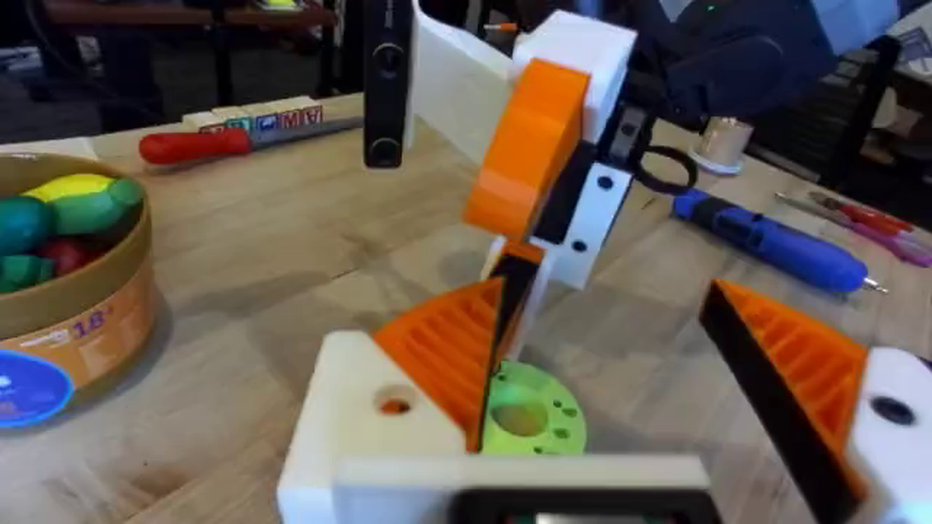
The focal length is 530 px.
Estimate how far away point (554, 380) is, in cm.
36.0
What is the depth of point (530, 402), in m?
0.351
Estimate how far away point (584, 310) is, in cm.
46.3
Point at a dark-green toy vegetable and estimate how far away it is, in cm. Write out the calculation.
Location: (22, 229)
Edge pixels: (26, 197), (26, 251)
Apparent size = 251 − 197 = 54 px
Physical size ≈ 2.8 cm
Depth = focal length × physical size ÷ apparent size = 530 × 2.8 ÷ 54 = 27.5 cm
